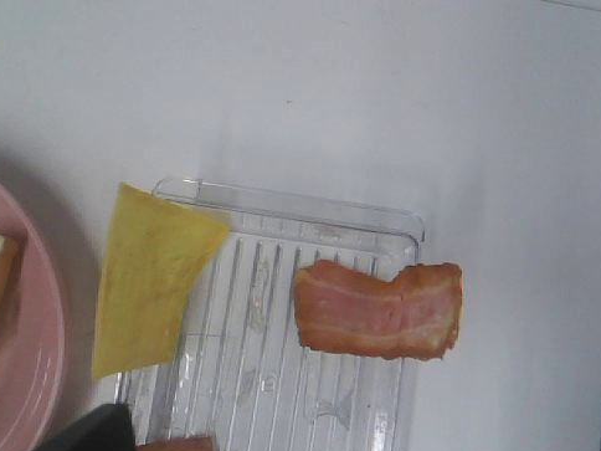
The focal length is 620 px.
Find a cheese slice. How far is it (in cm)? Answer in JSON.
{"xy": [160, 242], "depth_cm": 28.9}
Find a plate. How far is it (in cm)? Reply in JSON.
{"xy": [9, 406], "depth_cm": 31.8}
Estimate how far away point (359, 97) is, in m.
0.35
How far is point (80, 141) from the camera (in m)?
0.34
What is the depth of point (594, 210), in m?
0.36
